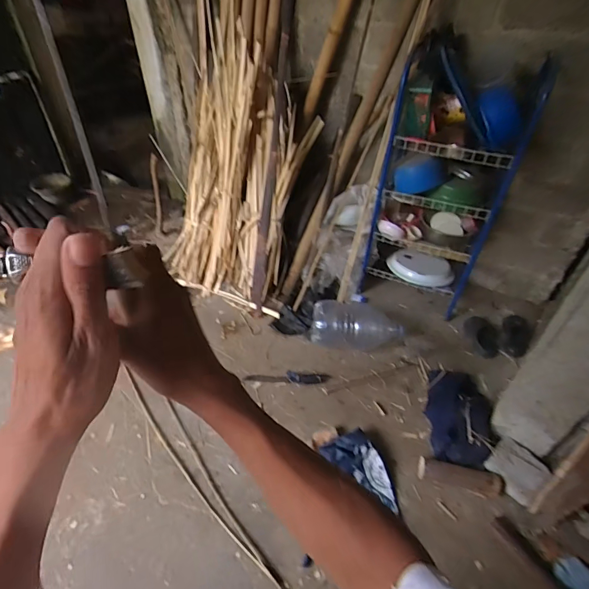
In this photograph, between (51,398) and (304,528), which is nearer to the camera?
(51,398)

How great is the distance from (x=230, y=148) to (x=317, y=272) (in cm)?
84.3

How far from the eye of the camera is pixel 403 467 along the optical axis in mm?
1488

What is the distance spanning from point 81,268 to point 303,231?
203.1 cm

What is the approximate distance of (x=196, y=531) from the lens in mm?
1311

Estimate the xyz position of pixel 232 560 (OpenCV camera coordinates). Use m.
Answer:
(-0.209, 0.891, 1.255)

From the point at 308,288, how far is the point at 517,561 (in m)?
1.427

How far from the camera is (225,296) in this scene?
222.7cm

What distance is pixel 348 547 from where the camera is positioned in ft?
0.987

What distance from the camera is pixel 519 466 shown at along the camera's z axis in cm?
145.6

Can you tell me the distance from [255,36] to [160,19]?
767 millimetres

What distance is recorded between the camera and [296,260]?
213.9cm

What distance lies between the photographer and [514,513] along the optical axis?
134.7 centimetres

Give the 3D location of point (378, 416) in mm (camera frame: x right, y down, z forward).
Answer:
(364, 529, 1628)

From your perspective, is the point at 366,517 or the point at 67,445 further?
the point at 366,517

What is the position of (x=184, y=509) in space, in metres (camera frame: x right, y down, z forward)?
(-0.401, 0.783, 1.369)

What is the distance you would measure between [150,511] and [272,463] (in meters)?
1.346

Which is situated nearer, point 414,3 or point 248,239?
point 414,3

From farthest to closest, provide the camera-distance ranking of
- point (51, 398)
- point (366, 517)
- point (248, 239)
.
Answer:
point (248, 239) → point (366, 517) → point (51, 398)

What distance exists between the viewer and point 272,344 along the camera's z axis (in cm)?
194.8

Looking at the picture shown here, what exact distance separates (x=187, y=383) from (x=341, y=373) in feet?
5.525

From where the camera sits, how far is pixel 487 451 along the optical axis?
4.834 ft

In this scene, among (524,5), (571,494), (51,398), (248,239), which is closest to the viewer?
(51,398)
